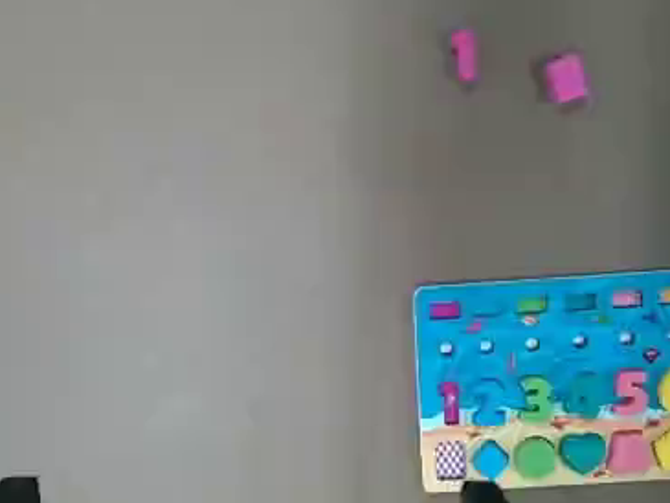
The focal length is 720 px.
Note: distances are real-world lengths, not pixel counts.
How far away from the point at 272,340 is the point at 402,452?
0.483ft

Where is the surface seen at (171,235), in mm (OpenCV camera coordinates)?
(-134, -13, 577)

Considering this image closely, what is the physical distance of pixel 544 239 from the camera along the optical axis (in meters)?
0.587

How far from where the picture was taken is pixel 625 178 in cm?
58.3

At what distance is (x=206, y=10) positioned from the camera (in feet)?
1.819

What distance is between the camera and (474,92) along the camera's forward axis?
0.570 metres

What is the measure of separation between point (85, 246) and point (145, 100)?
5.12 inches

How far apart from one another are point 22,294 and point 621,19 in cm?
52.9

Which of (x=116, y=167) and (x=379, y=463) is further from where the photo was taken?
(x=379, y=463)

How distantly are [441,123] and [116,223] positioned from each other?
0.274 metres

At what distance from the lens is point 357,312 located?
1.937 ft

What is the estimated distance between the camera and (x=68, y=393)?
0.592 m

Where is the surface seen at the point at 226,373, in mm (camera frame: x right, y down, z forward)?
(-92, 103, 594)

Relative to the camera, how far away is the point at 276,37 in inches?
22.03

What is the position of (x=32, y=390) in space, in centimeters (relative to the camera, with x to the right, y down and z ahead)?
(-25.9, 11.9, 59.1)

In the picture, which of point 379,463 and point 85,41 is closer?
point 85,41

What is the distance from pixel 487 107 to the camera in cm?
57.2

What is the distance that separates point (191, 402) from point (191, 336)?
0.189 ft

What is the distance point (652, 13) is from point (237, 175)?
347 millimetres

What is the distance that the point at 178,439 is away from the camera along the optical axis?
601mm
